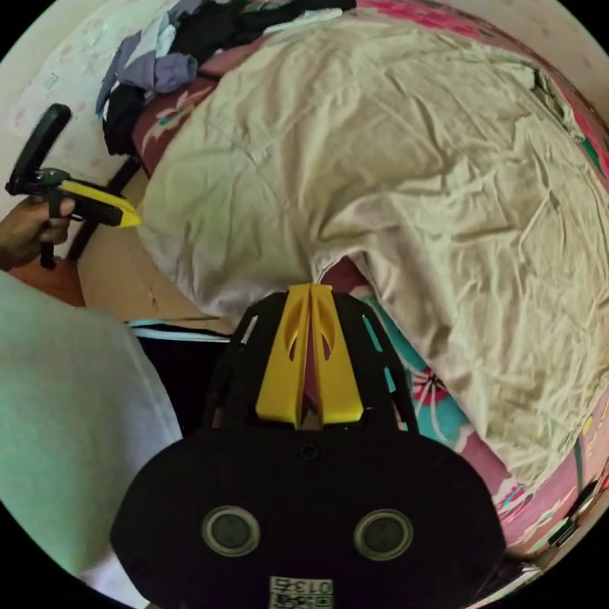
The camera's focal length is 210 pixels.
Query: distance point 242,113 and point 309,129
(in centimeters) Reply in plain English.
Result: Going straight from point 242,113 to point 309,129 covers 9.5 cm.
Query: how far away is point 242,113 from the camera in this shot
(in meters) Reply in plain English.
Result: Along the camera's viewing axis, point 242,113 is 0.187 m out.
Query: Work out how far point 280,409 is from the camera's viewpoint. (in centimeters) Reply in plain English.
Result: The z-distance from the camera to point 280,409 is 6.2 cm.
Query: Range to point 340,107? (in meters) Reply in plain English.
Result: The range from the camera to point 340,107 is 0.175 m.
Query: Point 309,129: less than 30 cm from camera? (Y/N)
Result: Y
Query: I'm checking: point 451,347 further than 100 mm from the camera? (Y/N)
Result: Y
